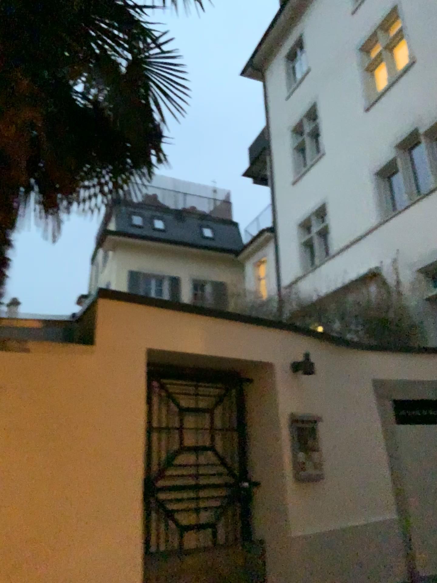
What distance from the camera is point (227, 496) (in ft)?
14.5

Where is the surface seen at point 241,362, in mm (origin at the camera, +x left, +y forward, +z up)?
(-221, 4559, -716)

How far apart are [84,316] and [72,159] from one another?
1.19 meters

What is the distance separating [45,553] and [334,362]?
3.06 meters

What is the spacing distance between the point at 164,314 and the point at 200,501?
1663 mm

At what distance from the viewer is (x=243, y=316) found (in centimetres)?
468

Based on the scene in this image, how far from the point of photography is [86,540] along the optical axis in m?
3.19

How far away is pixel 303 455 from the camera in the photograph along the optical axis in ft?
14.6

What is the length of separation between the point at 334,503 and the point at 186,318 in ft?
7.13

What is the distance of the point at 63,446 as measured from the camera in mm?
3307

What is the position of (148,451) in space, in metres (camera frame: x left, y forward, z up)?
(0.58, 4.10, -1.39)

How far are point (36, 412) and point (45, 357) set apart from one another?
38 centimetres

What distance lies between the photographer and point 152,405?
4.25m

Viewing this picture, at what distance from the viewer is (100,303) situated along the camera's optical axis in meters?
3.85

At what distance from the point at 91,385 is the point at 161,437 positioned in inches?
39.8

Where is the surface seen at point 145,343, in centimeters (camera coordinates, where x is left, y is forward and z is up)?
(57, 388, -46)

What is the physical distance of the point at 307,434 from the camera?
4.53m

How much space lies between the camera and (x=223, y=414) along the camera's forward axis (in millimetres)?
4641
